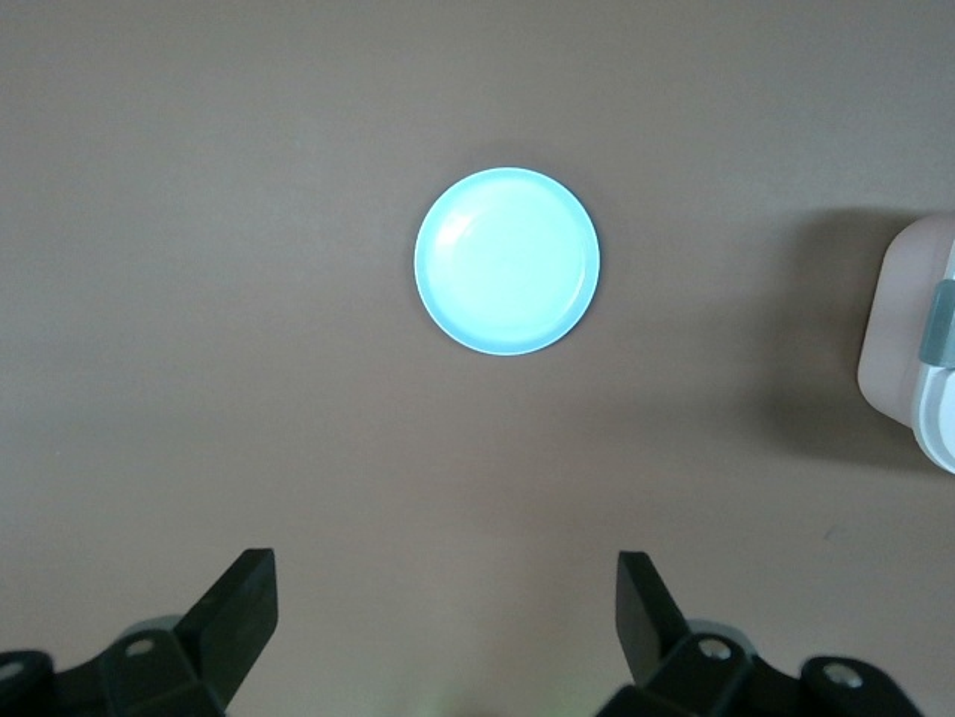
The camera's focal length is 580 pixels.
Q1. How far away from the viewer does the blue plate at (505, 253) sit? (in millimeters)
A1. Roughly 591 mm.

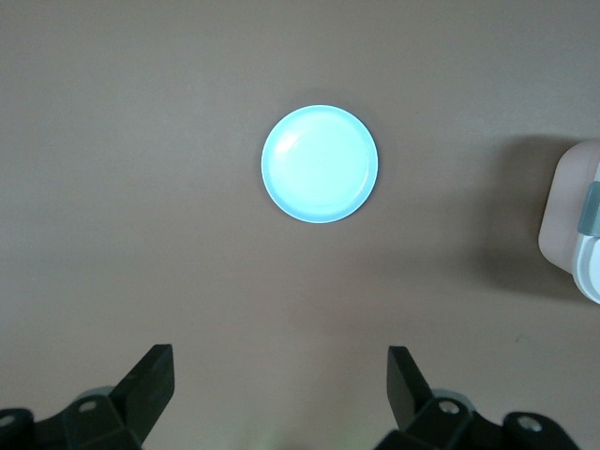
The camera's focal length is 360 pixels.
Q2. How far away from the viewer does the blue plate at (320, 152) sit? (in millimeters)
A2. Roughly 588 mm.

